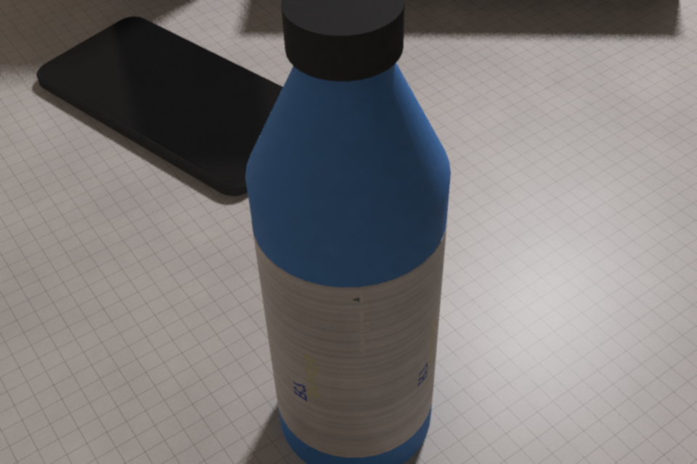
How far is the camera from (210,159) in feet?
1.43

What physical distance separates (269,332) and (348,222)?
73 millimetres

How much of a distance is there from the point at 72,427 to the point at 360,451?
115mm

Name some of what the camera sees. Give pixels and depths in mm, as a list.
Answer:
- bottle (350, 237): 233 mm

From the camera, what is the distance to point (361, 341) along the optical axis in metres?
0.27

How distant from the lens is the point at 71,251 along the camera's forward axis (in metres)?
0.41

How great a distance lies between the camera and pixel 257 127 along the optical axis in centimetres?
45.3

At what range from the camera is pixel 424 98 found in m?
0.48

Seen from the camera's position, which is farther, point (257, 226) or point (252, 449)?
point (252, 449)

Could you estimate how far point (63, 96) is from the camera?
0.48 m

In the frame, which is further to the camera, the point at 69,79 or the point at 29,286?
the point at 69,79

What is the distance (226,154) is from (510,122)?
14.9 centimetres

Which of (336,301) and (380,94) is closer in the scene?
(380,94)

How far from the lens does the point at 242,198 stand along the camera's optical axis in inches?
16.87

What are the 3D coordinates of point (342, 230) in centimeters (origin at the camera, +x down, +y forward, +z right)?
(0.0, 23.3, -0.2)

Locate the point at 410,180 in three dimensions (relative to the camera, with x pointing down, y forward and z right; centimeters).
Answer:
(-1.4, 23.4, 1.6)

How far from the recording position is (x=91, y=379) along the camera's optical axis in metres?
0.36

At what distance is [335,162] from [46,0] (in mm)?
402
